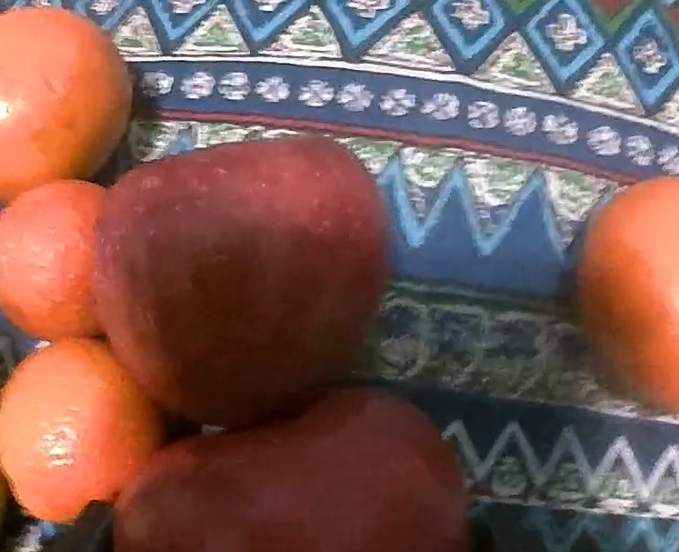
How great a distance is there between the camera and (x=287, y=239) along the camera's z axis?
10.2cm

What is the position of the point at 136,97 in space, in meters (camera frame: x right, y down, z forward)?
(-0.072, -0.068, 0.190)

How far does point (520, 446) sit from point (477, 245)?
0.200ft

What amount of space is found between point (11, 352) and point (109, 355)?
0.200 ft

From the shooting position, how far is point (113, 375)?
0.390ft

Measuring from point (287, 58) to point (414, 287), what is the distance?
93 millimetres

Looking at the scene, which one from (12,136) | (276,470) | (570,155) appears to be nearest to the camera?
(276,470)

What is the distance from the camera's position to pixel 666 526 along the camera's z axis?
0.133 meters

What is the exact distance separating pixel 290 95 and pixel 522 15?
9.1cm

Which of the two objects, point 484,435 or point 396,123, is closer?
point 484,435

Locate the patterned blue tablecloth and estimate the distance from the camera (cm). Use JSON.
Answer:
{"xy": [503, 51], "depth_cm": 18.4}

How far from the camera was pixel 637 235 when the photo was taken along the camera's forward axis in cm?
12.5

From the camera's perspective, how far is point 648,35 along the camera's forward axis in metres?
0.180

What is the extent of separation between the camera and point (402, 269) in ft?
0.550

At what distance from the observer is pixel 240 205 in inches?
4.01

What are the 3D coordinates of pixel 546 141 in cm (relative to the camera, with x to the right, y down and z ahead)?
(7.0, -4.7, 17.8)

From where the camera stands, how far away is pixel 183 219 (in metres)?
0.100

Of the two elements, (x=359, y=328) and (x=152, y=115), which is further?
(x=152, y=115)
